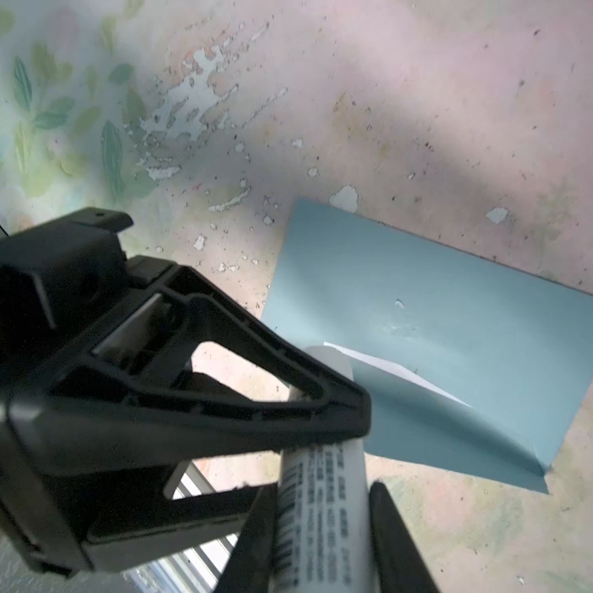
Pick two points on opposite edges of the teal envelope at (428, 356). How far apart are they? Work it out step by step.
True span ≈ 22.1 cm
Opposite edges: (266, 301), (578, 407)
Span in pixels = sqrt((578 - 266)^2 + (407 - 301)^2) = 330 px
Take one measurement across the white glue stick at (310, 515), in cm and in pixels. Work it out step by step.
True span ≈ 2.2 cm
Opposite edges: (277, 515), (369, 515)
Span in pixels = 369 - 277 = 92 px
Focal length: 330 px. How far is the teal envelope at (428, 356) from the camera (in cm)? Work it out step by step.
Depth = focal length * true span / span in pixels = 330 * 22.1 / 330 = 22.1 cm
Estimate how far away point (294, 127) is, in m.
0.247
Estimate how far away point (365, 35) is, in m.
0.227
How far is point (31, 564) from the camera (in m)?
0.097
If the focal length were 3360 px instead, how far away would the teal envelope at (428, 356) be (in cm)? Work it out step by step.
Depth = focal length * true span / span in pixels = 3360 * 22.1 / 330 = 225.0 cm
